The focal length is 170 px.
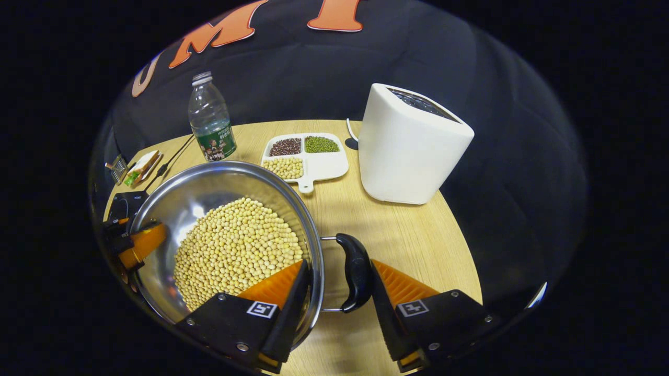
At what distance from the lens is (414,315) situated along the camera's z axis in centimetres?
5.5

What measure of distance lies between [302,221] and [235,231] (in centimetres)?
10.4

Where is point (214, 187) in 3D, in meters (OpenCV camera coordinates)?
(-0.153, -0.025, 0.191)

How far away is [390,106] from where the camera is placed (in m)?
0.14

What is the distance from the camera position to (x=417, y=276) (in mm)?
159

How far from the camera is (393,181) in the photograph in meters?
0.20

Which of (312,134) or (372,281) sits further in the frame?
(312,134)

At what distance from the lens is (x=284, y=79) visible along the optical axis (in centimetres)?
34.7

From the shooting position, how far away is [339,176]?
0.821 feet

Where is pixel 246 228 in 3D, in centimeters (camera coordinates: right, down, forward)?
(-9.9, 3.3, 18.7)

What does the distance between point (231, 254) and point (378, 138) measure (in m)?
0.23

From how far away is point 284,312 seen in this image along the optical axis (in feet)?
0.22

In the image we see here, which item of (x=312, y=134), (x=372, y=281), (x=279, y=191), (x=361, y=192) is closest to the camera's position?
(x=372, y=281)

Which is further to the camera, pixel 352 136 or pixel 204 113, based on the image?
pixel 352 136

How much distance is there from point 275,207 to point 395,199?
15.7cm

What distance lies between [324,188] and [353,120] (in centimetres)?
32.5

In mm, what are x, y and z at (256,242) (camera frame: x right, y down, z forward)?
(-82, 49, 178)

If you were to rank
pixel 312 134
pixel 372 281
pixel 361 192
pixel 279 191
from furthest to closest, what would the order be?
pixel 312 134
pixel 361 192
pixel 279 191
pixel 372 281

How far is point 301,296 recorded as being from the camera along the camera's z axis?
9.9cm

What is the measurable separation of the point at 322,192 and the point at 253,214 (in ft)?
0.32

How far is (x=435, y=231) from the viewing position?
20.3 centimetres

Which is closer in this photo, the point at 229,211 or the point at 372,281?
the point at 372,281

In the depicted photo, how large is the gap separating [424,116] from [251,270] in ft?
0.81
